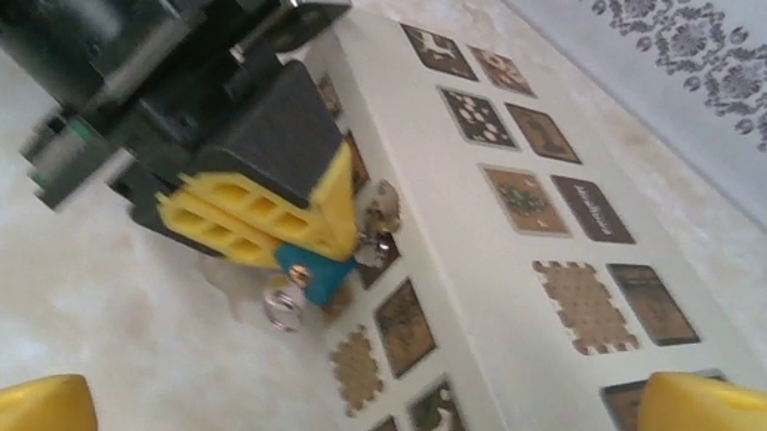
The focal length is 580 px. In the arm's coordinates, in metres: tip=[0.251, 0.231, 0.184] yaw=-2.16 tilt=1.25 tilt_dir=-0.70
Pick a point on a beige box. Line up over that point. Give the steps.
Beige box: pixel (493, 359)
Where the gripper would land: below the image
Offset right in the image ≈ 0.064 m
Offset up in the image ≈ 0.050 m
Image right, in the arm's axes = (cos(yaw), sin(yaw)) = (cos(-2.16), sin(-2.16)) = (-0.556, -0.831)
Image up, in the arm's axes = (-sin(yaw), cos(yaw)) = (0.831, -0.556)
Move = offset right × image right + offset up × image up = 0.064 × (-0.556, -0.831) + 0.050 × (0.831, -0.556) = (0.006, -0.081) m
Goal = tip + move = (0.251, 0.231) + (0.006, -0.081) = (0.257, 0.150) m
Distance to move = √(0.006² + (-0.081)²) = 0.081 m
Lined up already (within 0.02 m)? 0.081 ≥ 0.02, so no
